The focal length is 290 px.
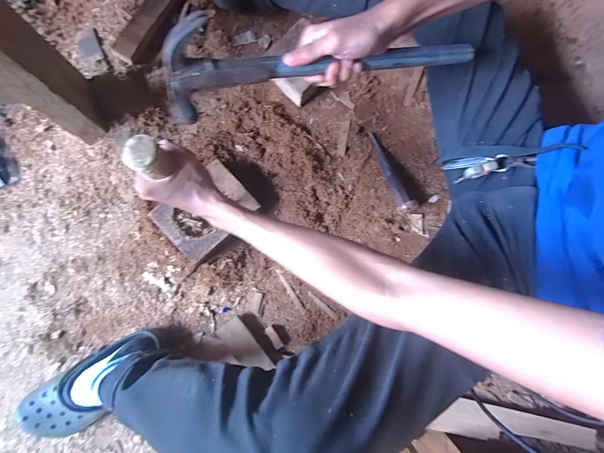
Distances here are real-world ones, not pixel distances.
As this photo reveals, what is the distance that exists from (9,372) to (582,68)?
1.42 meters

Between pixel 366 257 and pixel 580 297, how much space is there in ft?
0.73

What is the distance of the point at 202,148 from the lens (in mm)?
642

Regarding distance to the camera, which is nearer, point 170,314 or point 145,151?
point 145,151

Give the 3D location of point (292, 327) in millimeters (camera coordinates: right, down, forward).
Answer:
(-20, 207, 601)

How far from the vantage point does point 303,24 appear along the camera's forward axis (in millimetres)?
637

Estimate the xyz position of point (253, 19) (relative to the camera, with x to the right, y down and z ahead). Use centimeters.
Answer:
(-11.5, -48.4, 69.0)

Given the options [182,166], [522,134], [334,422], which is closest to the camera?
[334,422]

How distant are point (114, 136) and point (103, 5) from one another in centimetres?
37.2

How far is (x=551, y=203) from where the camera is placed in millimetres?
361

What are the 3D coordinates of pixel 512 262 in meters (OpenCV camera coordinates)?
(0.269, 0.046, 0.378)

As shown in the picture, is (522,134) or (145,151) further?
(522,134)

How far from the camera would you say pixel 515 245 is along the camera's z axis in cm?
38.1

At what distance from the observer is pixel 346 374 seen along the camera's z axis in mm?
287

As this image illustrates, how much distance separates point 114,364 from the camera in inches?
19.94

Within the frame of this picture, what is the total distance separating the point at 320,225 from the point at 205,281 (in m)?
0.27

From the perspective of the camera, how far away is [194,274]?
2.043ft

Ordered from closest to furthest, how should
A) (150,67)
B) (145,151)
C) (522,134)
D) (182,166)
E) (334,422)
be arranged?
(334,422), (145,151), (182,166), (522,134), (150,67)

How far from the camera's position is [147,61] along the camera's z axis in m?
0.68

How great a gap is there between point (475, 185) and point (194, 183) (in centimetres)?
40.5

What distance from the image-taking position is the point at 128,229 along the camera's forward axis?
650 mm

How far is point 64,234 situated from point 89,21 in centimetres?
51.7

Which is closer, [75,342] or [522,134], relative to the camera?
[522,134]
